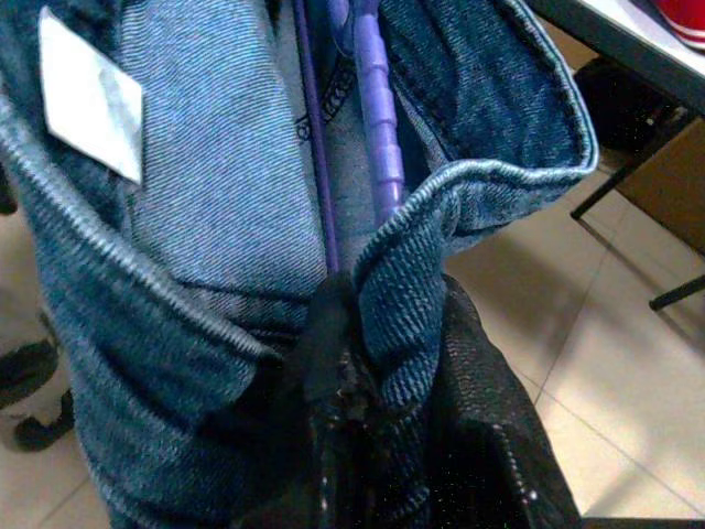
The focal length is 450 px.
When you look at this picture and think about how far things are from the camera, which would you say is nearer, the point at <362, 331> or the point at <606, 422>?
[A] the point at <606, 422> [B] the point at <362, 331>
B
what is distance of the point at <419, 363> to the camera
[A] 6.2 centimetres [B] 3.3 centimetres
A
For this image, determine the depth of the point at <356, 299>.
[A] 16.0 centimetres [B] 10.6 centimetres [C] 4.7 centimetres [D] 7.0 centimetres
D
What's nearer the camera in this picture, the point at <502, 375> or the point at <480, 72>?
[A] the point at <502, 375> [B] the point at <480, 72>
A
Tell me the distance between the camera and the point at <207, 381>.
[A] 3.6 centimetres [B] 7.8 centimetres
B
